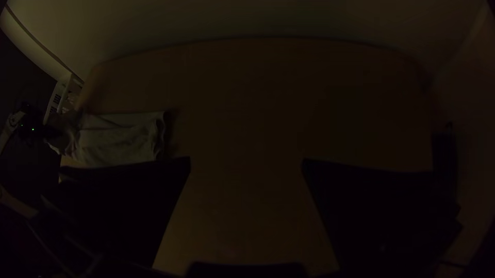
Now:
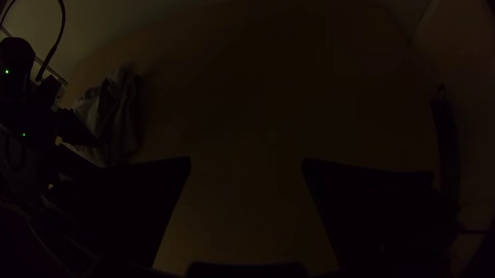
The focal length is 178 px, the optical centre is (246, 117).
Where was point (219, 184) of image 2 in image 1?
[251, 231]
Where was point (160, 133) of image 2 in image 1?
[195, 178]
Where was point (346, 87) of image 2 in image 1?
[367, 158]
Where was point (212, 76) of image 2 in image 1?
[249, 132]
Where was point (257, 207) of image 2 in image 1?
[280, 250]
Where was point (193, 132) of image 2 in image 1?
[229, 185]
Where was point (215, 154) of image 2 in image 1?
[250, 207]
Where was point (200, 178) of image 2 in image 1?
[234, 224]
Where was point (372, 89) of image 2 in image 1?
[388, 160]
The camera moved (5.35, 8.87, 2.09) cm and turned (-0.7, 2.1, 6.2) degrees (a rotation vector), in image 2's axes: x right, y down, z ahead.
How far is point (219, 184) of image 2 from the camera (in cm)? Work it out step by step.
Same point in image 1: (251, 231)
Lens distortion: too large to triangulate
Depth by eye ≈ 22.2 cm
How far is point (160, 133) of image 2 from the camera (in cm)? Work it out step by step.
Same point in image 1: (195, 178)
Lens distortion: too large to triangulate
Depth by eye ≈ 26.9 cm
